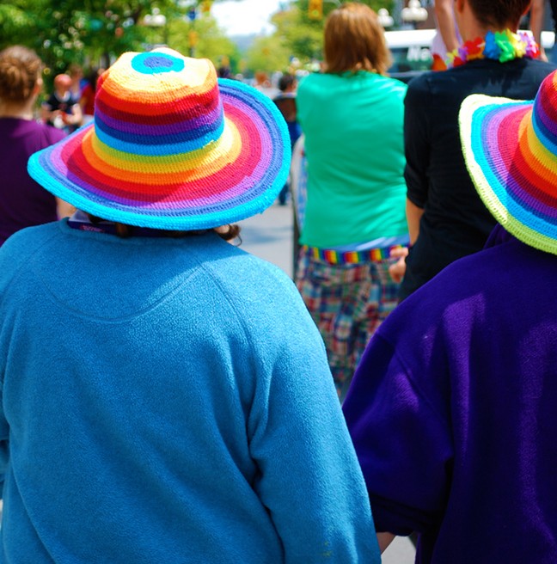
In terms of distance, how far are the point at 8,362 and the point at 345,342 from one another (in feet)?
8.30

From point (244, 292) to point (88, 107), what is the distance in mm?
10858

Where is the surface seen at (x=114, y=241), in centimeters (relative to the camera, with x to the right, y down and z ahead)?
(-27, -7, 154)

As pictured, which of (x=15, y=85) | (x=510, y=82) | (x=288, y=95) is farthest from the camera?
(x=288, y=95)

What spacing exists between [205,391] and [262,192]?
1.20 ft

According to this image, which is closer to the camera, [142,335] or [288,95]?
[142,335]

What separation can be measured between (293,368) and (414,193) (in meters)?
1.62

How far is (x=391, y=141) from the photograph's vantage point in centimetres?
370

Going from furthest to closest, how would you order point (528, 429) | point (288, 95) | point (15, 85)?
1. point (288, 95)
2. point (15, 85)
3. point (528, 429)

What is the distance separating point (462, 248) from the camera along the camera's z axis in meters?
2.78

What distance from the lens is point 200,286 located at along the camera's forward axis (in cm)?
149

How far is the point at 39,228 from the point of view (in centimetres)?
164

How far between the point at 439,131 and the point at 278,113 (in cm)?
114

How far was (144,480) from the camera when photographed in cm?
149

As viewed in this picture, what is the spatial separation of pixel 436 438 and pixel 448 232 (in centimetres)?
147

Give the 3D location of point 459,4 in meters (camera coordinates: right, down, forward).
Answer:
(0.55, -0.84, 2.79)

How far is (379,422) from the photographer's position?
1.50 m

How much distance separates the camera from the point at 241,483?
4.95 ft

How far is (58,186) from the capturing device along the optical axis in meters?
1.57

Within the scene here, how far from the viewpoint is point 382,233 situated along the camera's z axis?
3818 mm

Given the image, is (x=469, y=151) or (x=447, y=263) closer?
(x=469, y=151)

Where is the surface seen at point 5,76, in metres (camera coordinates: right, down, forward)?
(-1.17, -0.88, 3.96)

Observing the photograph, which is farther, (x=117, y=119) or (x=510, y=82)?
(x=510, y=82)
